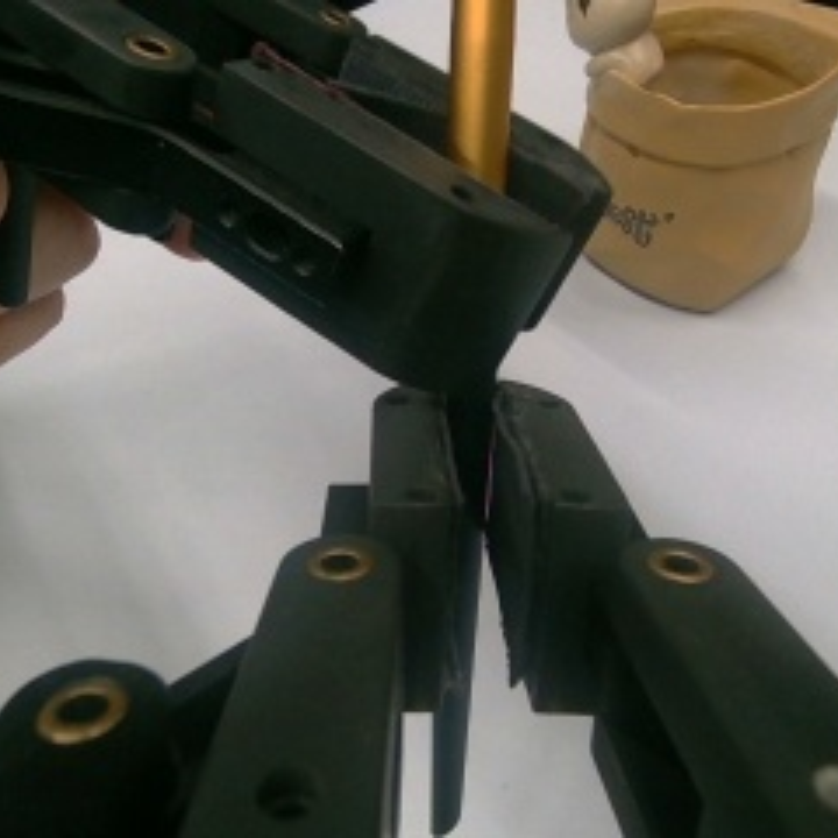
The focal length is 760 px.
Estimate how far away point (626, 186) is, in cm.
25.1
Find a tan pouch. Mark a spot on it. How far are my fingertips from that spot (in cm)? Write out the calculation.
Where the fingertips would meet: pixel (459, 477), depth: about 11.2 cm
Tan pouch: pixel (703, 141), depth: about 22.1 cm
Ahead = object depth - fingertip depth = 22.1 - 11.2 = 10.9 cm
Right of the fingertips: about 8.0 cm
Down from the fingertips: about -9.0 cm
Total distance = sqrt(ahead^2 + right^2 + down^2) = sqrt(10.9^2 + 8.0^2 + (-9.0)^2) = 16.2 cm
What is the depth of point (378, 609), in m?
0.068
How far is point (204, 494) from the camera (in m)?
0.250
